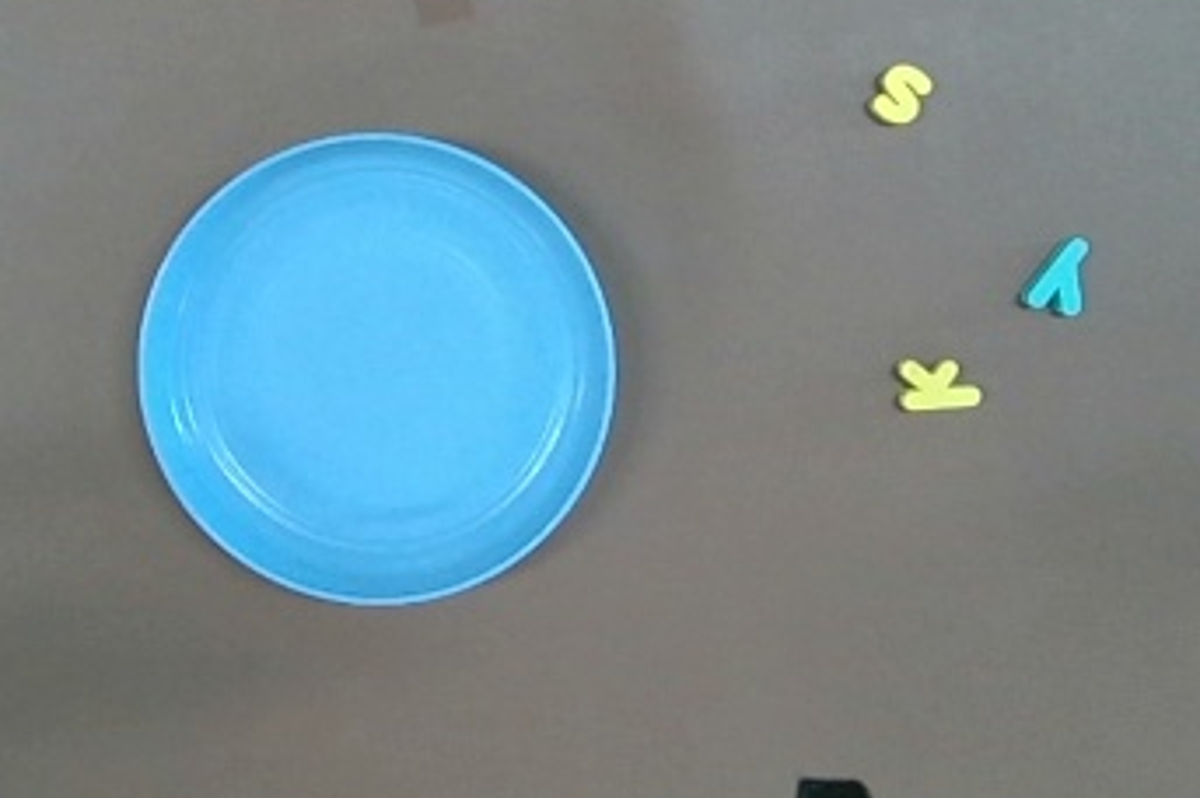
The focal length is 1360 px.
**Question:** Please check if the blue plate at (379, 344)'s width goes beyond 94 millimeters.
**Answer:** yes

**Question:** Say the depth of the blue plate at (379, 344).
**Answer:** 0.581 meters

